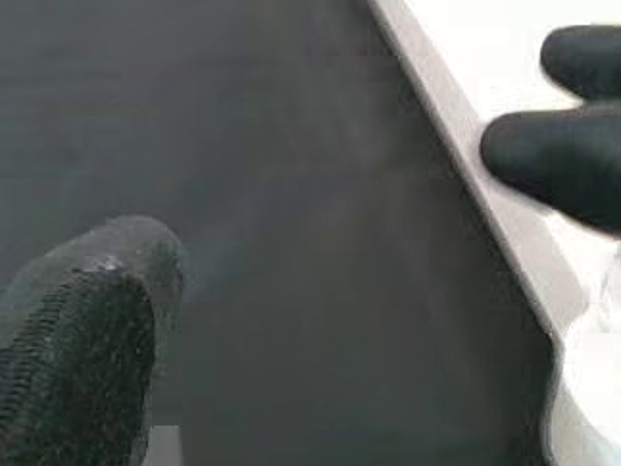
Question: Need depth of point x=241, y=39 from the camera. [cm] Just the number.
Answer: 41.5

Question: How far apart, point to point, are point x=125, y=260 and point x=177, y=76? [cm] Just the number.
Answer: 31.9

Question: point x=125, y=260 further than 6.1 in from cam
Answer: no

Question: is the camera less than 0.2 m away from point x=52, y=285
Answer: yes

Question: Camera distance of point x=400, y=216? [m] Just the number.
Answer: 0.327

